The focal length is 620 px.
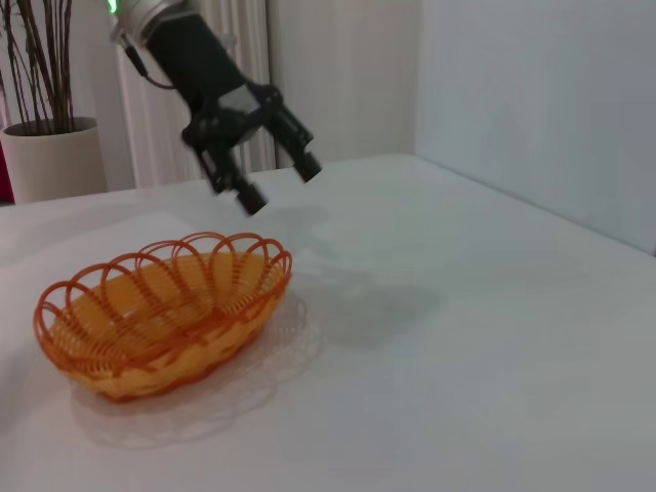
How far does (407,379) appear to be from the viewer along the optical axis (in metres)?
0.366

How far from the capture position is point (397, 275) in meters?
0.499

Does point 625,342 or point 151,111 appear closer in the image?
point 625,342

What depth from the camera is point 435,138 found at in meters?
0.820

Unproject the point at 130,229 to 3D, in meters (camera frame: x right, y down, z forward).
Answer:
(-0.201, -0.018, 0.615)

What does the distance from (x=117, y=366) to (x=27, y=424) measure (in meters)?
0.064

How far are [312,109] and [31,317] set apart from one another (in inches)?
55.08

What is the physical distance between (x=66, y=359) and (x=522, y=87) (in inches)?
20.18

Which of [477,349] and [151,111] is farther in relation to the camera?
[151,111]

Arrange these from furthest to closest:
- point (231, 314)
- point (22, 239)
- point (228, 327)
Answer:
point (22, 239) → point (231, 314) → point (228, 327)

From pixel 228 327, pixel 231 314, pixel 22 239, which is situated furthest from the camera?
pixel 22 239

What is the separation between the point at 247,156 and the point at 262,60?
346 millimetres

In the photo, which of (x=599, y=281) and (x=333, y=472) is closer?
(x=333, y=472)

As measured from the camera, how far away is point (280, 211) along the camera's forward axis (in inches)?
25.71

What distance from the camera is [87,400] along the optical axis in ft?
1.167

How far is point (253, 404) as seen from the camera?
13.68 inches

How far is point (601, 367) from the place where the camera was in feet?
1.223

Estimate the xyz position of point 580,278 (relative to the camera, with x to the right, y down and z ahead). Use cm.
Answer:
(19.2, 2.4, 48.7)

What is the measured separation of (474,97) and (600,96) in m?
0.190

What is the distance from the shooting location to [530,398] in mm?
347

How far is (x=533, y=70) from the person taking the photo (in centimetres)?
62.8

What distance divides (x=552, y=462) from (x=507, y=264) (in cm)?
23.4

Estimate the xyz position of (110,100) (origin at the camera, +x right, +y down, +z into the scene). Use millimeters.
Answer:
(-682, -446, 1902)
